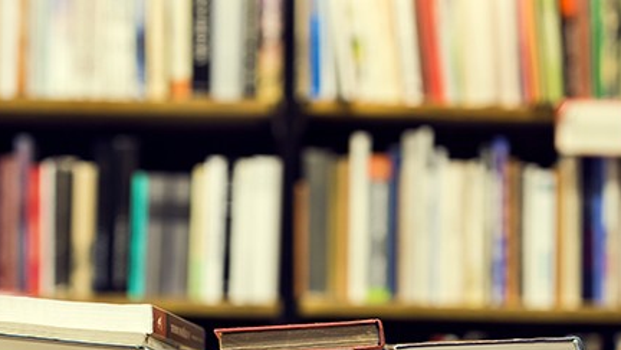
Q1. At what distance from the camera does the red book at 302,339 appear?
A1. Roughly 4.8 ft.

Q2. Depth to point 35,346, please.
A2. Roughly 4.7 ft.

